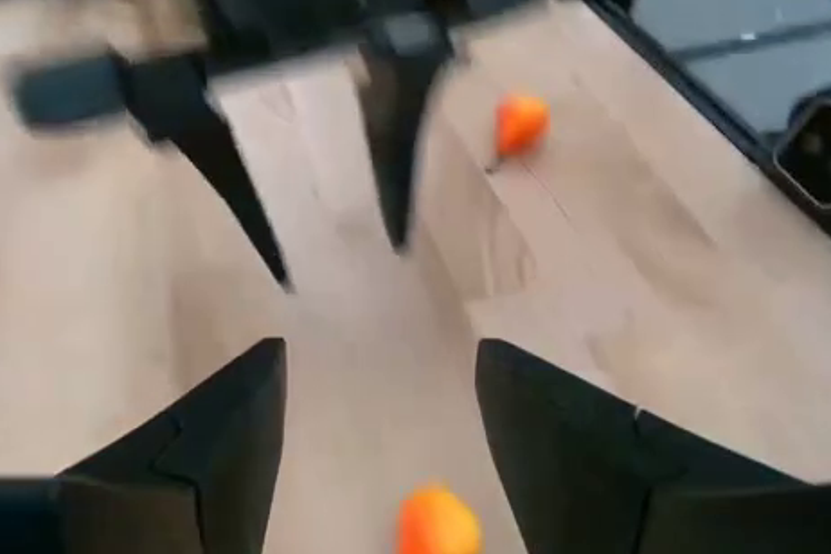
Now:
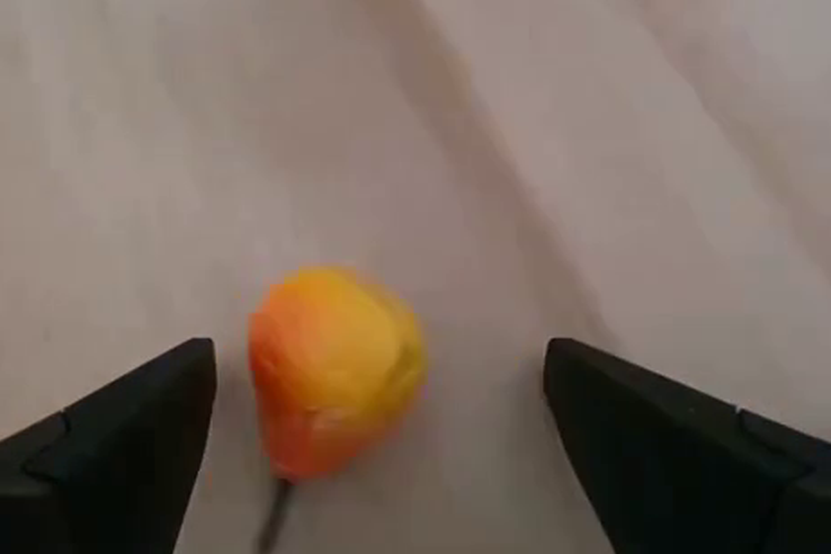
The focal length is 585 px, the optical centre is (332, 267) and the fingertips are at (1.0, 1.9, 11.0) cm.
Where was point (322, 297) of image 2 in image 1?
[441, 505]
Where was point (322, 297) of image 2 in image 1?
[441, 505]
